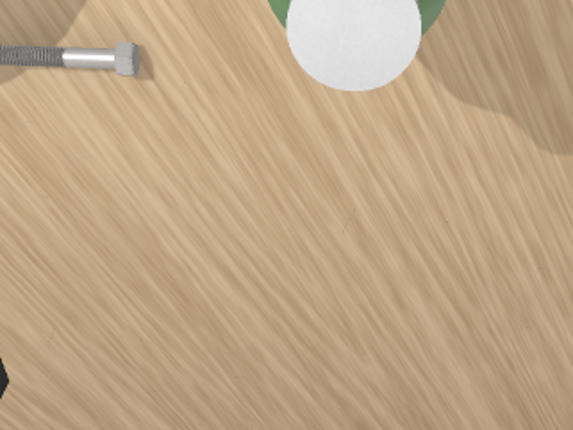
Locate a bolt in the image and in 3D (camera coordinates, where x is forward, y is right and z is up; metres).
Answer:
(68,57), at (0.319, -0.083, 0.061)

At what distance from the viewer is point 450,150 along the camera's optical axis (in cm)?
33.8

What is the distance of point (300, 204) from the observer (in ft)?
1.184

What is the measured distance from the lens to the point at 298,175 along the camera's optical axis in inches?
13.87

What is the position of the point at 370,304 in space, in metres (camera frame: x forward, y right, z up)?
(0.392, 0.041, -0.044)

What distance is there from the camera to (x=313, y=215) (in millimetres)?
364

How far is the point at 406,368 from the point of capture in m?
0.415

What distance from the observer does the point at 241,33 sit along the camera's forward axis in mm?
316

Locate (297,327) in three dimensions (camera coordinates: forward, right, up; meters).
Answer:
(0.404, 0.006, -0.057)

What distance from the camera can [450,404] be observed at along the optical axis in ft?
1.405

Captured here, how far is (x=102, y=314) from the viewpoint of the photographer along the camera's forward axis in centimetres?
41.0
